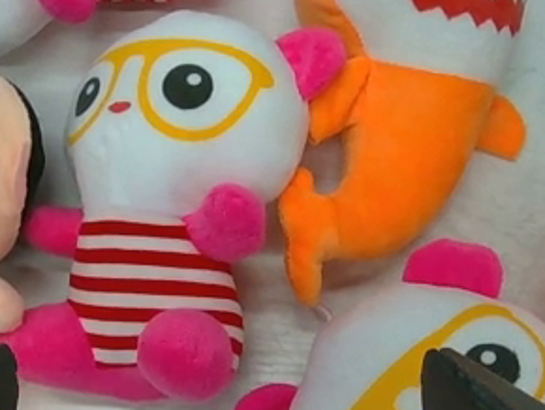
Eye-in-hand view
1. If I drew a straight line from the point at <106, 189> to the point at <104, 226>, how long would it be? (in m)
0.016 metres.
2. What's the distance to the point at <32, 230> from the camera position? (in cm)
35.4 centimetres.
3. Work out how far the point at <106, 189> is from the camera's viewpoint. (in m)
0.319 metres.
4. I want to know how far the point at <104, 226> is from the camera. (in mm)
319 millimetres.
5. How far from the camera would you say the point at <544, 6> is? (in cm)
43.0 centimetres.
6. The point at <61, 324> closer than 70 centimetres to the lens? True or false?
True.
